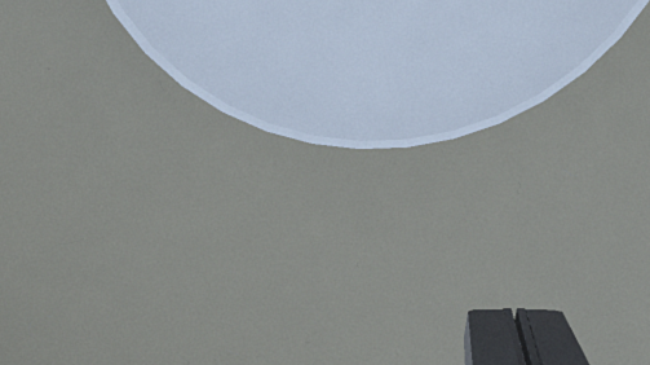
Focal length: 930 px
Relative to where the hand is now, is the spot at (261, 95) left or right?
Easy: left.
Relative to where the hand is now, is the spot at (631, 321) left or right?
Easy: right.
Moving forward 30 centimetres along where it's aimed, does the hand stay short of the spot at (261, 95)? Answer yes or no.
no
